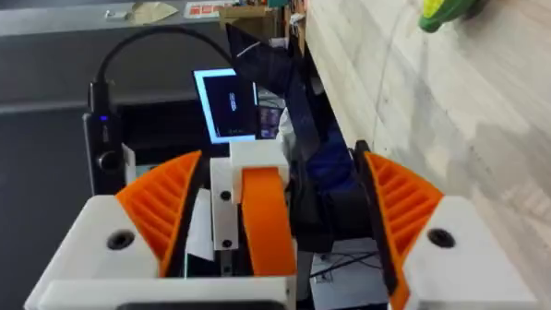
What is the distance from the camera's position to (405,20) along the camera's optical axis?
0.325 metres

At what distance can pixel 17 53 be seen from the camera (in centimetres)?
259.4

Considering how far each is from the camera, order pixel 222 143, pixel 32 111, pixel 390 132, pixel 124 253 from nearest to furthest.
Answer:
pixel 124 253
pixel 390 132
pixel 222 143
pixel 32 111

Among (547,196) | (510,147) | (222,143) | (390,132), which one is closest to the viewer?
(547,196)

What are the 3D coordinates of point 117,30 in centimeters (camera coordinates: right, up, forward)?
(-119.4, 94.1, 252.8)

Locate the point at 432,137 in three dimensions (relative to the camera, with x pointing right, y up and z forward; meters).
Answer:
(0.139, 0.016, 0.301)

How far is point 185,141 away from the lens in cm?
286.7

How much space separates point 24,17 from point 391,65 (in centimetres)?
332.0

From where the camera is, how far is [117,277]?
10.4 centimetres

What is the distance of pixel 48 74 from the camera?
2698 millimetres

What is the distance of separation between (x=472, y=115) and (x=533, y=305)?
0.186 meters

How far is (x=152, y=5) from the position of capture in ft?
9.146

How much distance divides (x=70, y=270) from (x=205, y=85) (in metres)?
1.765

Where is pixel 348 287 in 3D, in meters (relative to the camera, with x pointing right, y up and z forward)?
(0.420, -0.766, 1.964)

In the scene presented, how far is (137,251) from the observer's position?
0.369 feet

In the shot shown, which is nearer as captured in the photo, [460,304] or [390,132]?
[460,304]

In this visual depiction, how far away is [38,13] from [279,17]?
2.231 metres

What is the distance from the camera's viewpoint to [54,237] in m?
2.353

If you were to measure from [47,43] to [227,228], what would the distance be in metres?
3.013

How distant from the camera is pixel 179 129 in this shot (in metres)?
2.927

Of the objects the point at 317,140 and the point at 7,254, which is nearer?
the point at 317,140

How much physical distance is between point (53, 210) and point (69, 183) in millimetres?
239

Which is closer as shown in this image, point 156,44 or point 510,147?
point 510,147
